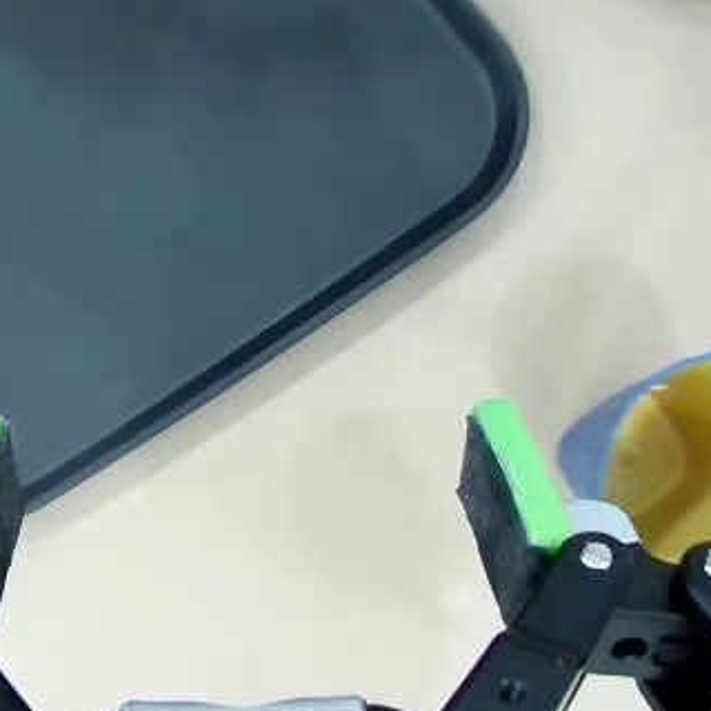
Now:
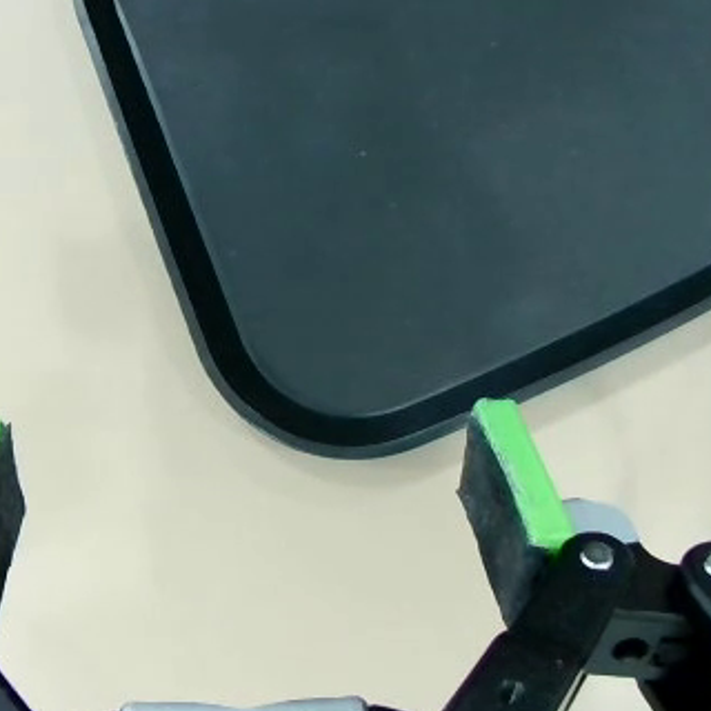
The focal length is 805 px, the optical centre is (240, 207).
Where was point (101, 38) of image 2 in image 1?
out of view
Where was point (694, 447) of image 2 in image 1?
[285, 479]
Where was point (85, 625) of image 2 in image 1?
out of view
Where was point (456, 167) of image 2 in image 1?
[60, 284]
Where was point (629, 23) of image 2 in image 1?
[189, 133]
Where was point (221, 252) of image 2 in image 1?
out of view
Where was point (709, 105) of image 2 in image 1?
[262, 189]
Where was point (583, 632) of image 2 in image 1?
on the gripper
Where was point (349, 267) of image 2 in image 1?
out of view
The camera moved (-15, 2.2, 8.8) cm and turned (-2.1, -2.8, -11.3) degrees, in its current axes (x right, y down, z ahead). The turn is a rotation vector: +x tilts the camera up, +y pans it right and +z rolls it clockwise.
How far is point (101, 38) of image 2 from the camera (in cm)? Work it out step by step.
Same point in image 1: out of view, so can't triangulate
Depth ≈ 31.9 cm
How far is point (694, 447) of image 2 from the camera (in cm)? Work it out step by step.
Same point in image 1: (285, 479)
Lens distortion: too large to triangulate
Depth ≈ 24.9 cm
